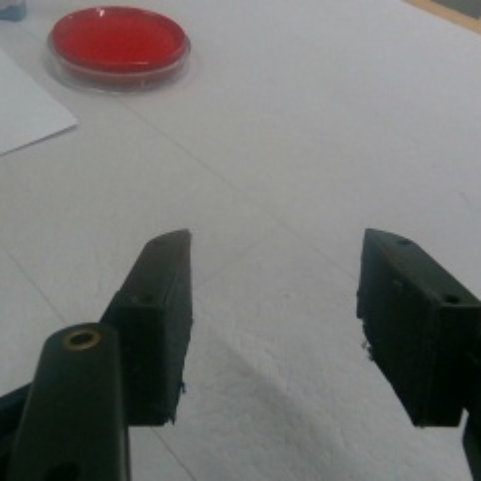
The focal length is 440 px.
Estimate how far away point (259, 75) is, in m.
0.27
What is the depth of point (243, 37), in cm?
30.0
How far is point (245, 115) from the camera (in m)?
0.24
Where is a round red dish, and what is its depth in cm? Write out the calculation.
Pixel: (115, 45)
Edge pixels: (51, 45), (189, 45)
Size in the image = 189 - 51 = 138 px
True size ≈ 7.5 cm
Distance = focal length × true size / size in the image = 440 × 7.5 / 138 = 23.9 cm
